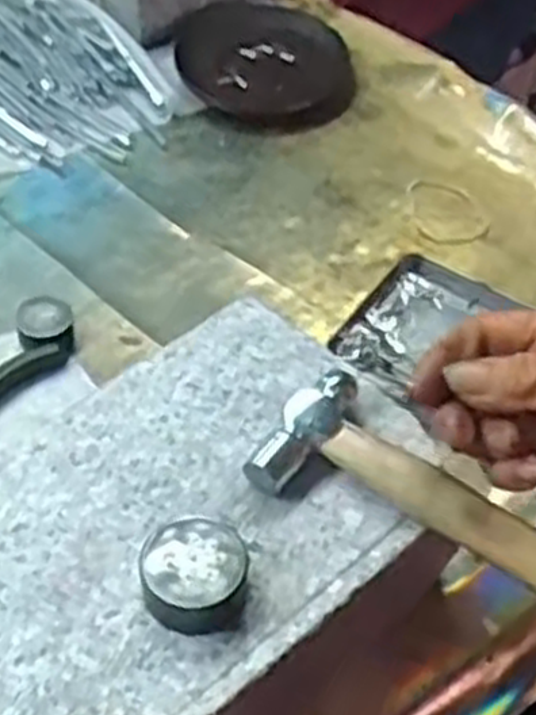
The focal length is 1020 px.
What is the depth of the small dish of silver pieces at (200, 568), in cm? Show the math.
Opposite edges: (193, 515), (193, 635)
Real span ~ 4.3 cm
Span in pixels = 635 - 515 = 120 px
Depth = focal length * real span / span in pixels = 1020 * 4.3 / 120 = 36.5 cm
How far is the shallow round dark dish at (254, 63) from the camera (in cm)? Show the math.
Opposite edges: (174, 60), (352, 62)
Real span ~ 12.4 cm
Span in pixels = sqrt((352 - 174)**2 + (62 - 60)**2) = 178 px
Depth = focal length * real span / span in pixels = 1020 * 12.4 / 178 = 71.1 cm
